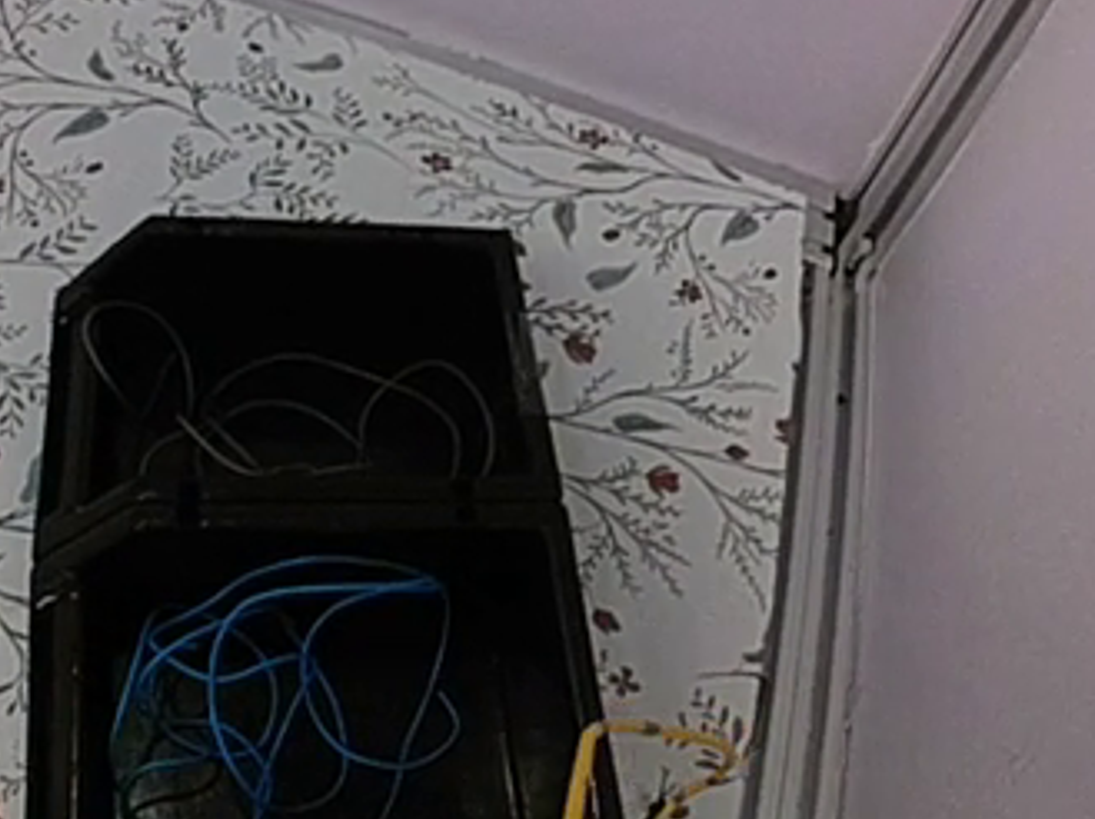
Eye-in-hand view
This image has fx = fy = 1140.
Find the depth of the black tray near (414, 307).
449 millimetres.
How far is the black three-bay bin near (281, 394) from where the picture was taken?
463 millimetres.
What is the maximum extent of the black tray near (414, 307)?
180 millimetres.
